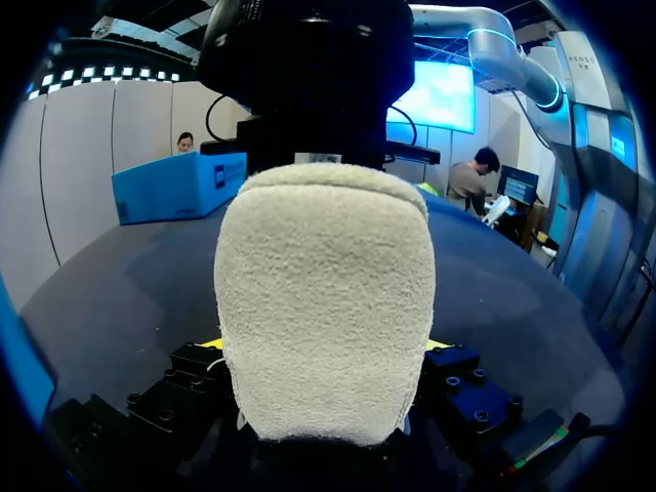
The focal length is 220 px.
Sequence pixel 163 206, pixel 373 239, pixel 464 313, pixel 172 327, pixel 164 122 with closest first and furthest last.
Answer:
pixel 373 239
pixel 172 327
pixel 464 313
pixel 163 206
pixel 164 122

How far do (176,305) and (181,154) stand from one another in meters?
0.321

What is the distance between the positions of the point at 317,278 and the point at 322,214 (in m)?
0.013

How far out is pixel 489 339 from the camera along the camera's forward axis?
136mm

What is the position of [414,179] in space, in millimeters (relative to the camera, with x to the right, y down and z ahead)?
(927, -748, 2055)

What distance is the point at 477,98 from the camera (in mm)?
1547

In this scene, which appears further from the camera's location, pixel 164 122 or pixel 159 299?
pixel 164 122

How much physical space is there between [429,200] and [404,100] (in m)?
1.518

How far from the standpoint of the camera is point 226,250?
48mm

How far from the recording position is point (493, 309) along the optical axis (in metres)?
0.169

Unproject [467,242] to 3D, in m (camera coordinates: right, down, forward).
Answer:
(0.247, -0.015, 0.320)

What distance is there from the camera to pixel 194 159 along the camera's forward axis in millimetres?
335

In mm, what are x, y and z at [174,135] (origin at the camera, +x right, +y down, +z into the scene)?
(-1690, -1289, 1725)

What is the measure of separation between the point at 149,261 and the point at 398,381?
330 mm

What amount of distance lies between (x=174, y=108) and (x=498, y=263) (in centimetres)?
285.1

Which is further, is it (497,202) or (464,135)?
(464,135)

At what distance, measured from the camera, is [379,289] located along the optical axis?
46 millimetres

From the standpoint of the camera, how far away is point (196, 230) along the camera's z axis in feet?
1.117

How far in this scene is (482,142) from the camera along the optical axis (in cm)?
177.9

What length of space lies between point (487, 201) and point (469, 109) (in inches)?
45.17

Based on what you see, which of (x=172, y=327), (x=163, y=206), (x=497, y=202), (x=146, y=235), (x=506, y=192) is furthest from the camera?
(x=506, y=192)

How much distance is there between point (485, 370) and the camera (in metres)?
0.110
